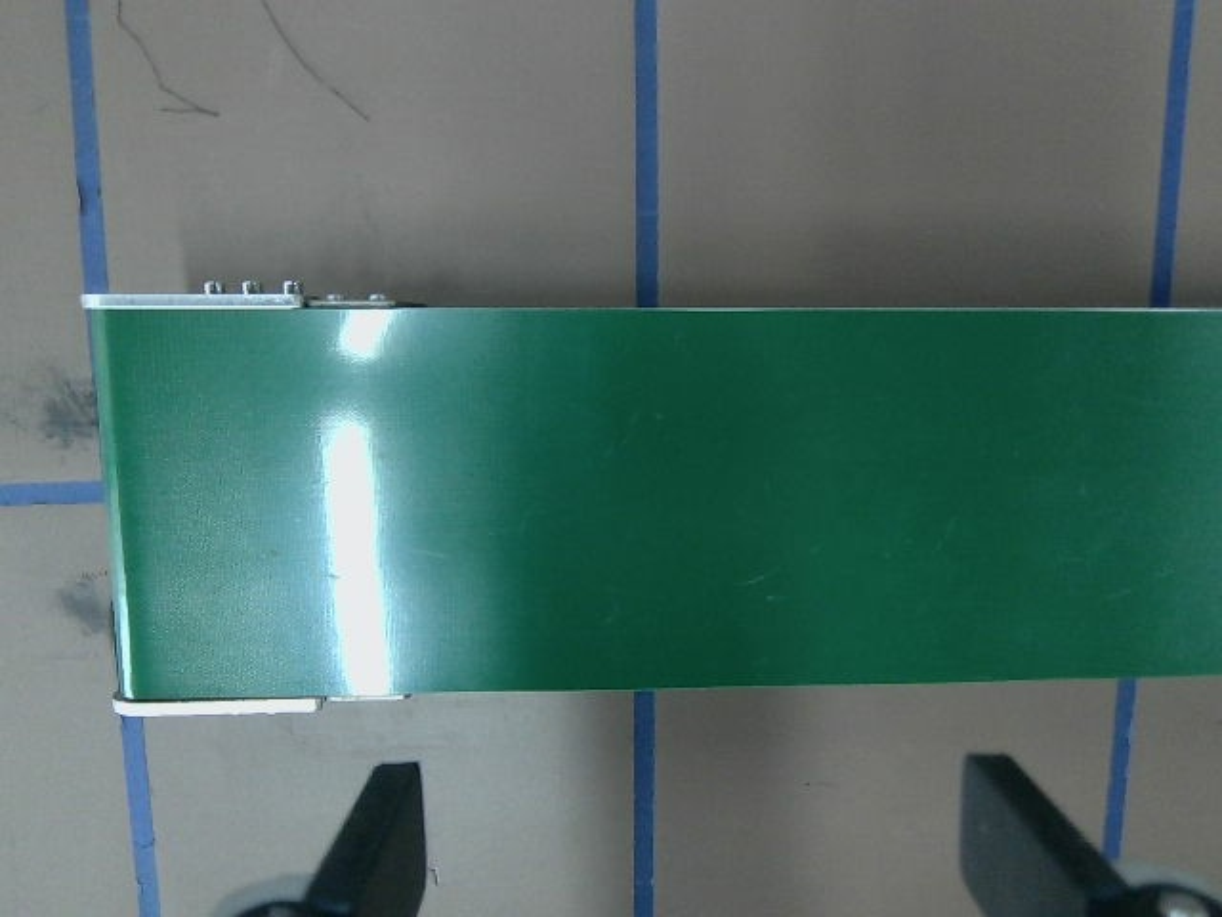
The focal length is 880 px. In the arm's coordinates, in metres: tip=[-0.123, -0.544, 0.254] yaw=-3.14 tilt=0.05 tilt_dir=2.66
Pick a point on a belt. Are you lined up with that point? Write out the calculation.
Belt: pixel (669, 499)
Going straight down, the gripper lands at: (626, 545)
Offset right in the picture ≈ 0.017 m
Offset up in the picture ≈ 0.018 m
Picture right, in the arm's axes = (cos(yaw), sin(yaw)) = (cos(-3.14), sin(-3.14)) = (-1.000, -0.002)
Picture up, in the arm's axes = (-sin(yaw), cos(yaw)) = (0.002, -1.000)
Move = offset right * picture right + offset up * picture up = 0.017 * (-1.000, -0.002) + 0.018 * (0.002, -1.000) = (-0.017, -0.018) m
Goal = tip + move = (-0.123, -0.544) + (-0.017, -0.018) = (-0.140, -0.562) m
Distance to move = sqrt((-0.017)^2 + (-0.018)^2) = 0.025 m
Lined up (within 0.02 m)? 0.025 >= 0.02, so no
